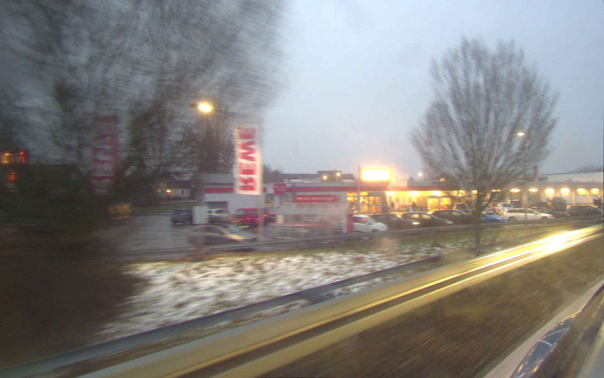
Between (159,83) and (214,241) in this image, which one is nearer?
(159,83)

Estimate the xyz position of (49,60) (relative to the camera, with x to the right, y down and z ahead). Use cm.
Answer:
(-195, -94, 245)

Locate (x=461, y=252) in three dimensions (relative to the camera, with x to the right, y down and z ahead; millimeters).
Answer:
(8683, 3392, 16550)

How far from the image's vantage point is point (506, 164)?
11.3m

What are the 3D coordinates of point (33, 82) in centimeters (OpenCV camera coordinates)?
(-192, -72, 226)

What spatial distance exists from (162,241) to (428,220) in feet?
66.4

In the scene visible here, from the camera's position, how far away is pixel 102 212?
409 cm

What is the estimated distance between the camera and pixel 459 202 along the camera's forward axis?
474 inches

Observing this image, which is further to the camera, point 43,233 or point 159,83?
point 43,233

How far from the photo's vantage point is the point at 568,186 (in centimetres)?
6626

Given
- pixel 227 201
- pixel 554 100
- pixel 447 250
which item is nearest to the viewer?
pixel 554 100

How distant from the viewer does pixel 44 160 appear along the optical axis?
346 cm

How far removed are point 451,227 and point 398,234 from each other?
4.17m

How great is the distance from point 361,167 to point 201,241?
32.8m

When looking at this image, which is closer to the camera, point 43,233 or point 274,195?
point 43,233

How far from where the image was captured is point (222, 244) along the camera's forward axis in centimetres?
1672

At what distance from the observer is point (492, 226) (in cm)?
2706

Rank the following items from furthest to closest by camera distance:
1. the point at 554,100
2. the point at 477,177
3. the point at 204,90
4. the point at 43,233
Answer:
the point at 477,177, the point at 554,100, the point at 43,233, the point at 204,90

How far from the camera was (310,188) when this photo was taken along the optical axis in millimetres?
45706

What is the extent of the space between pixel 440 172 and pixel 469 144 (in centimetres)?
145

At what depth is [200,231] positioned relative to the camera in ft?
53.1

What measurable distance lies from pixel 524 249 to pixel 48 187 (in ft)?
68.0

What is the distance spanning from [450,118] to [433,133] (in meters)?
0.81
